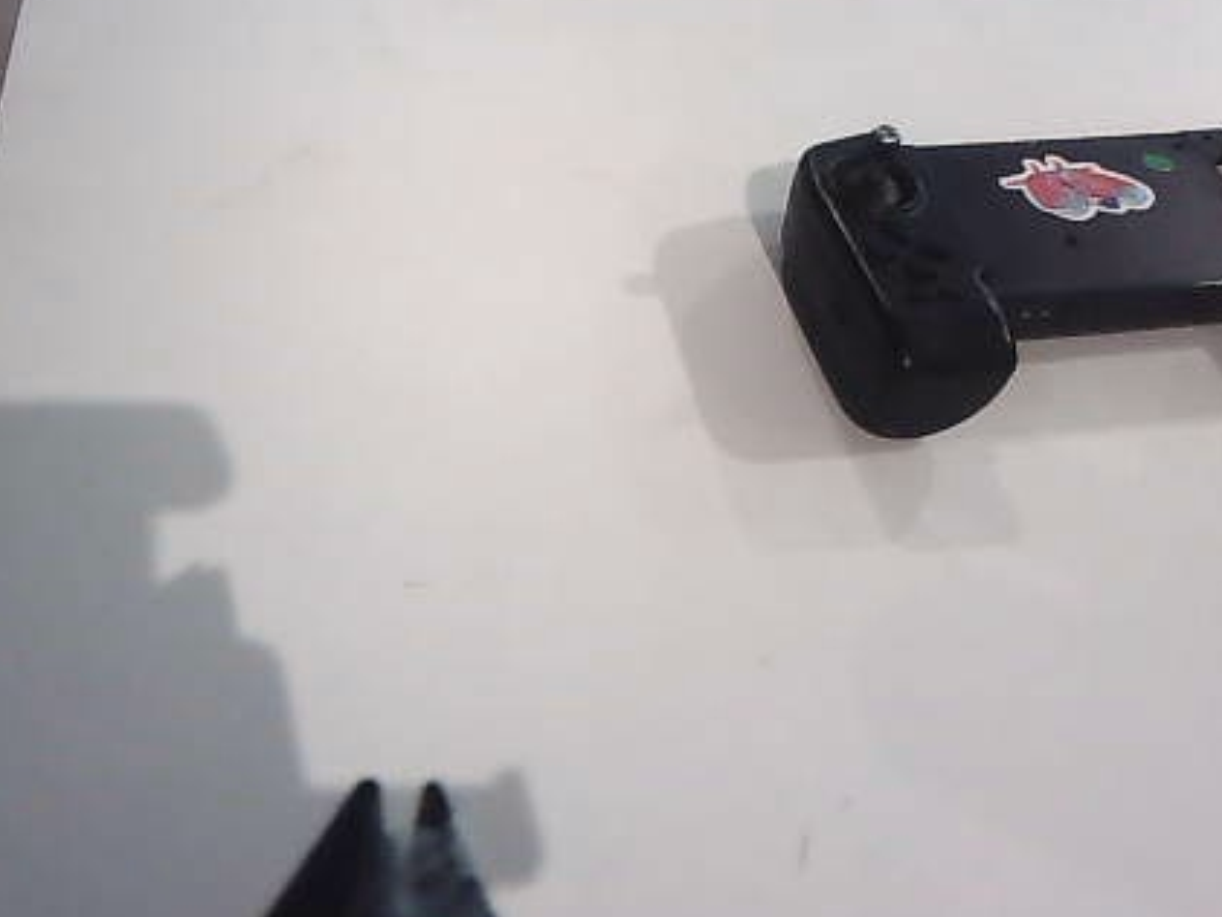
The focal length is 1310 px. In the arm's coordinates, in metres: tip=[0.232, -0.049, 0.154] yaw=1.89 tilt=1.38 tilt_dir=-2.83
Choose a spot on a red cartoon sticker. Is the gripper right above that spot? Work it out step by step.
Red cartoon sticker: pixel (1060, 187)
Spot straight below the gripper: below the picture
Error right in the picture ≈ 0.192 m
Error up in the picture ≈ 0.320 m
Picture right, in the arm's axes = (cos(yaw), sin(yaw)) = (cos(1.89), sin(1.89)) = (-0.314, 0.949)
Picture up, in the arm's axes = (-sin(yaw), cos(yaw)) = (-0.949, -0.314)
Move = error right × picture right + error up × picture up = 0.192 × (-0.314, 0.949) + 0.320 × (-0.949, -0.314) = (-0.364, 0.082) m
Target = tip + move = (0.232, -0.049) + (-0.364, 0.082) = (-0.132, 0.033) m
Distance to move = √((-0.364)² + 0.082²) = 0.373 m
Lined up (within 0.02 m)? 0.373 ≥ 0.02, so no
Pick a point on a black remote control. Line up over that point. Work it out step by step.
Black remote control: pixel (924, 256)
Spot straight below the gripper: below the picture
Error right in the picture ≈ 0.133 m
Error up in the picture ≈ 0.269 m
Picture right, in the arm's axes = (cos(yaw), sin(yaw)) = (cos(1.89), sin(1.89)) = (-0.314, 0.949)
Picture up, in the arm's axes = (-sin(yaw), cos(yaw)) = (-0.949, -0.314)
Move = error right × picture right + error up × picture up = 0.133 × (-0.314, 0.949) + 0.269 × (-0.949, -0.314) = (-0.297, 0.042) m
Target = tip + move = (0.232, -0.049) + (-0.297, 0.042) = (-0.065, -0.007) m
Distance to move = √((-0.297)² + 0.042²) = 0.300 m
Lined up to begin with (within 0.02 m)? 0.300 ≥ 0.02, so no
